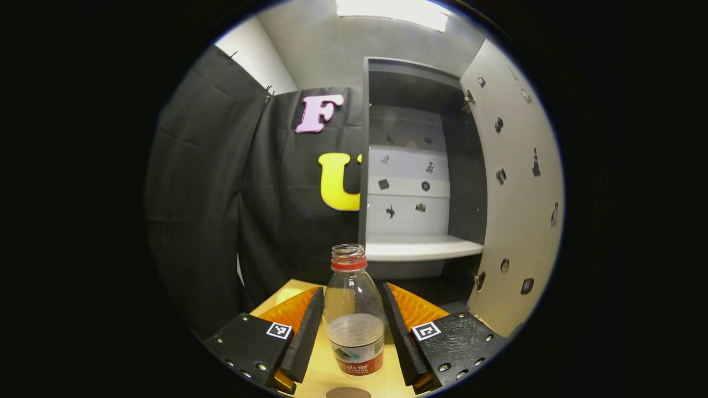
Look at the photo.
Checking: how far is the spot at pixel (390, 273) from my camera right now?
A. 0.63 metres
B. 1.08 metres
A
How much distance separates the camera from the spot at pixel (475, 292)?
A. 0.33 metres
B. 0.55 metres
A
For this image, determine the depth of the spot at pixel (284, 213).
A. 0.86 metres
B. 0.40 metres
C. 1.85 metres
A
